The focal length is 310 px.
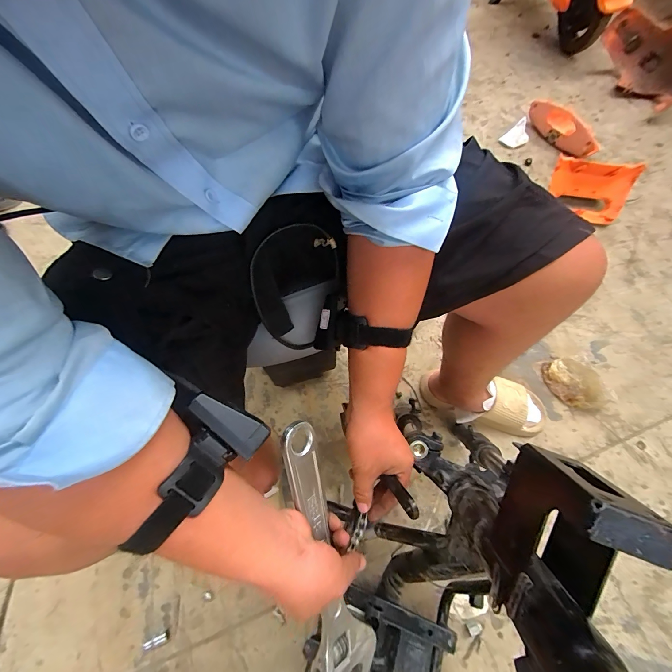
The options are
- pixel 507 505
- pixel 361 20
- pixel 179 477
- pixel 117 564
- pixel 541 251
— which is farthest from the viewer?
pixel 117 564

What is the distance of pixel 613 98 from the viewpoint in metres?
1.272

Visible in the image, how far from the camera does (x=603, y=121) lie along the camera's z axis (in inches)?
49.43

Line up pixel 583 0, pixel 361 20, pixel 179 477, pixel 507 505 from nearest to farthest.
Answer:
1. pixel 361 20
2. pixel 179 477
3. pixel 507 505
4. pixel 583 0

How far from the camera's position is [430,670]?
0.521m

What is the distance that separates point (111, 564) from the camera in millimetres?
652

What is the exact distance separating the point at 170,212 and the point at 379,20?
197 mm

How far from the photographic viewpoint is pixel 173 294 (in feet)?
0.982

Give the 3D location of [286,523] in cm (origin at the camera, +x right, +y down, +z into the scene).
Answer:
(-4.5, 16.9, 28.3)

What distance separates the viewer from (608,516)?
165 mm

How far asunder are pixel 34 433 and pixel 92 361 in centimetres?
5.2

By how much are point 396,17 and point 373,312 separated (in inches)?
8.40

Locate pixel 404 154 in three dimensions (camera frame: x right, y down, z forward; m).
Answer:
(0.053, -0.142, 0.245)

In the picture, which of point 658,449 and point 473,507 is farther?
point 658,449

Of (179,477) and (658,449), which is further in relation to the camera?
(658,449)

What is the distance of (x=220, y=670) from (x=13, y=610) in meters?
0.415

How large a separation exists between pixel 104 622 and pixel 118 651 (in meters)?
0.058

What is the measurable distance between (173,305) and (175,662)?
2.259ft

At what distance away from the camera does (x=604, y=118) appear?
49.65 inches

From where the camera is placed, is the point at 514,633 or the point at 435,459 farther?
the point at 514,633

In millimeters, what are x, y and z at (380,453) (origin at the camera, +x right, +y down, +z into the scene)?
(49, 131, 353)

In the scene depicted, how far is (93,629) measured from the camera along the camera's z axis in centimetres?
59.1

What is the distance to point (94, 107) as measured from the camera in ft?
0.530
